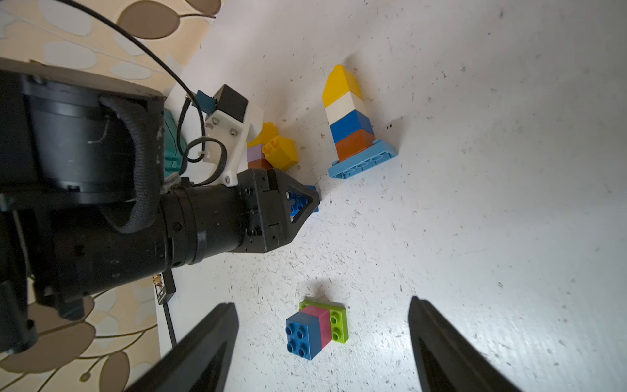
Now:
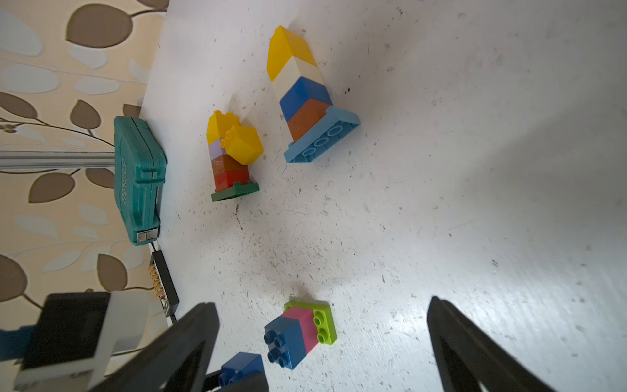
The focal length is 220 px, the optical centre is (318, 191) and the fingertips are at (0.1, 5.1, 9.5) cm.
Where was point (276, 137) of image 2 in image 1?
[314, 152]
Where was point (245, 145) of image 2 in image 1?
[285, 154]
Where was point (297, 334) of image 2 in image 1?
[315, 329]
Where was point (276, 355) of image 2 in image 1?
[296, 346]
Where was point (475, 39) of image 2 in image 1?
[502, 110]
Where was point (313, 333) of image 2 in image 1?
[328, 331]
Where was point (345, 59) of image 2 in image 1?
[391, 100]
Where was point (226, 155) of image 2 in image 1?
[264, 160]
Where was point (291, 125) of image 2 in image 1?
[339, 147]
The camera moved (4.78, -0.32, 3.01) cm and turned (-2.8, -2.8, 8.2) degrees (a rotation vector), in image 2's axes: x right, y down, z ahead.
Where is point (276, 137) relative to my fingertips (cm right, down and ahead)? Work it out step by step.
Match in image 1: (314, 152)
Lens distortion: small
With the camera's turn undone = (314, 152) rotated by (2.8, 2.8, -8.2) degrees = (318, 141)
Parallax in x = 318 - 276 = 42 px
Pixels from centre = 318 - 318 = 0 px
Depth = (focal length × move right - pixels from centre × move ahead) / parallax = (220 × 4.78 - 0 × 3.01) / 42 = (1051.6 - 0) / 42 = 1051.6 / 42 = 25.0 cm
Right of the camera ≈ -4.8 cm
Down from the camera ≈ -5.8 cm
Offset = (right, down, depth) - fingertips = (-4.8, -5.8, 25.0) - (0.1, 5.1, 9.5) = (-4.9, -10.9, 15.5) cm
If I closed now, would that point be between the fingertips? no
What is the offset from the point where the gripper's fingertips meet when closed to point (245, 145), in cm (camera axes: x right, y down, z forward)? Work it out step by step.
Match in image 1: (285, 154)
Lens distortion: small
With the camera's turn undone = (285, 154) rotated by (2.8, 2.8, -8.2) degrees = (290, 148)
Parallax in x = 290 - 245 = 45 px
Pixels from centre = 290 - 318 = -28 px
Depth = (focal length × move right - pixels from centre × move ahead) / parallax = (220 × 4.78 - (-28) × 3.01) / 45 = (1051.6 - (-84.28)) / 45 = 1135.88 / 45 = 25.2 cm
Right of the camera ≈ -8.4 cm
Down from the camera ≈ -4.9 cm
Offset = (right, down, depth) - fingertips = (-8.4, -4.9, 25.2) - (0.1, 5.1, 9.5) = (-8.5, -10.0, 15.7) cm
If I closed now, would that point be between the fingertips? no
